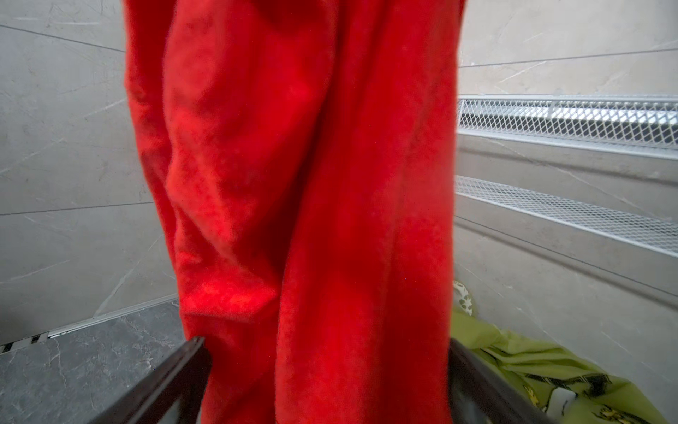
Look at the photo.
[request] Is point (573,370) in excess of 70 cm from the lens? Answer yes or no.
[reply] No
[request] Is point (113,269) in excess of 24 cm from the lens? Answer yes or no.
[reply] Yes
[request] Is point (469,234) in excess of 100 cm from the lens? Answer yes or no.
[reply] No
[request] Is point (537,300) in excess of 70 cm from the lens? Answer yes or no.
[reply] No
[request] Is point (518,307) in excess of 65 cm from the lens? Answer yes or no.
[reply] No
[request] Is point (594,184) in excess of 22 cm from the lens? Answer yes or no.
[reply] Yes
